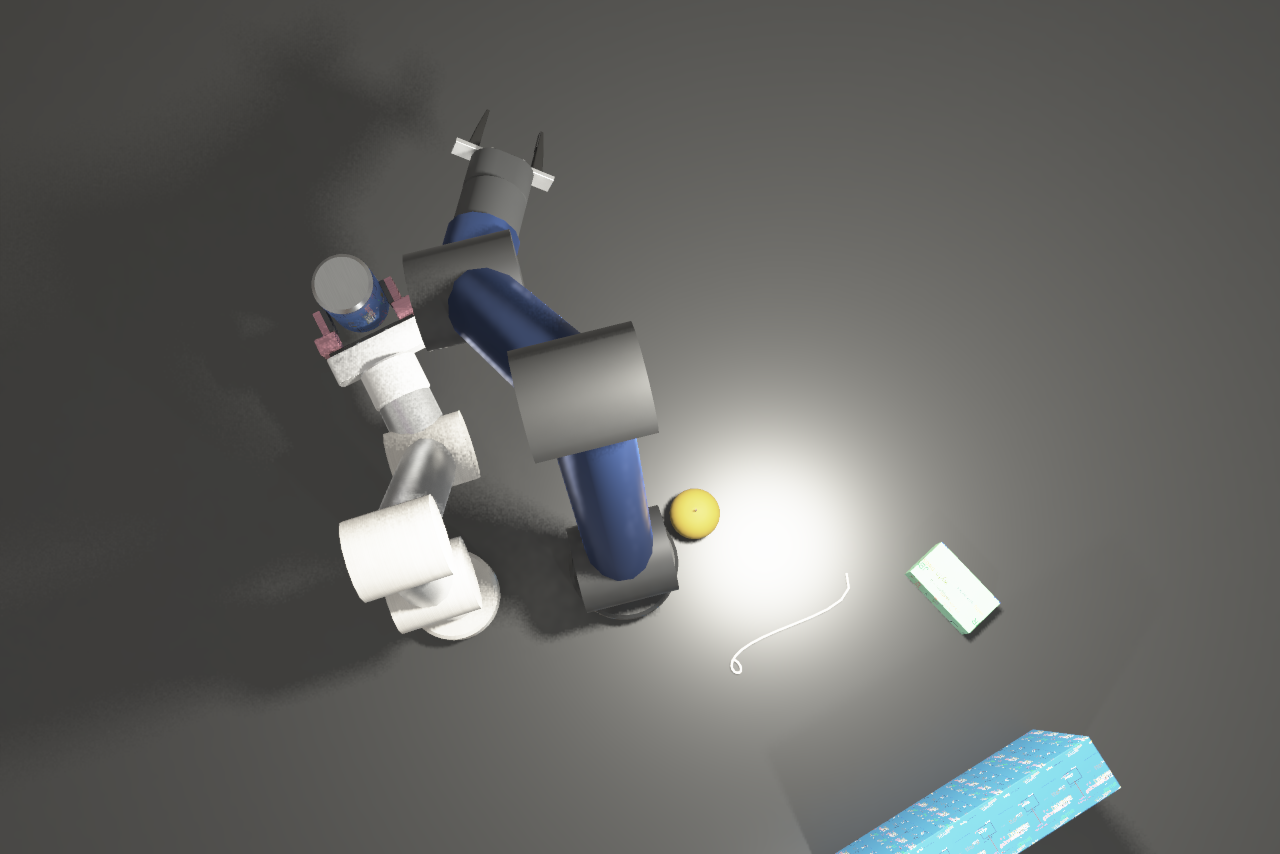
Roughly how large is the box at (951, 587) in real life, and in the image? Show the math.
Physical size ~ 9.9 cm
Edges: (922, 557), (982, 619)
Size in pixels = sqrt((982 - 922)**2 + (619 - 557)**2) = 86 px
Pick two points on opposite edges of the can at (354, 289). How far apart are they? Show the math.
Physical size ~ 6.2 cm
Edges: (330, 314), (371, 273)
Size in pixels = sqrt((371 - 330)**2 + (314 - 273)**2) = 58 px
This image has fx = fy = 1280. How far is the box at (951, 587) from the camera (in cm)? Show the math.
Distance = focal length * physical size / size in pixels = 1280 * 9.9 / 86 = 147.3 cm
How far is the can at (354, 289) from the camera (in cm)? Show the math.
Distance = focal length * physical size / size in pixels = 1280 * 6.2 / 58 = 136.8 cm
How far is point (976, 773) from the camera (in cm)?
144.1
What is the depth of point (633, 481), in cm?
119.7
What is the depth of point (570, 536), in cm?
141.3
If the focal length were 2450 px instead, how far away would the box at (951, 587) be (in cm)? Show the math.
Distance = focal length * physical size / size in pixels = 2450 * 9.9 / 86 = 282.0 cm
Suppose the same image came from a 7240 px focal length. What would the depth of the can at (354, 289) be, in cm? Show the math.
Distance = focal length * physical size / size in pixels = 7240 * 6.2 / 58 = 773.9 cm
